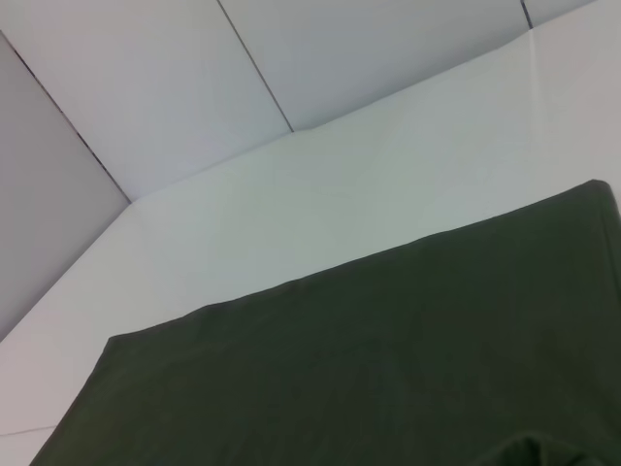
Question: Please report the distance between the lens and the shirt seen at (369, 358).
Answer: Approximately 16.3 inches.

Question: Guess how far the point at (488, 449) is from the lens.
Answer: Approximately 12.1 inches.

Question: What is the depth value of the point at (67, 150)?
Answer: Approximately 43.4 inches.

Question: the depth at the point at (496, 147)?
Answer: Approximately 23.1 inches.

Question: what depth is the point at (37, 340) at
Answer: Approximately 32.5 inches.

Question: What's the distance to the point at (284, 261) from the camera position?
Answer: Approximately 24.4 inches.

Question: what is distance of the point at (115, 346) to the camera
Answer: Approximately 26.0 inches.

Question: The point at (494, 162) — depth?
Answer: Approximately 22.1 inches.

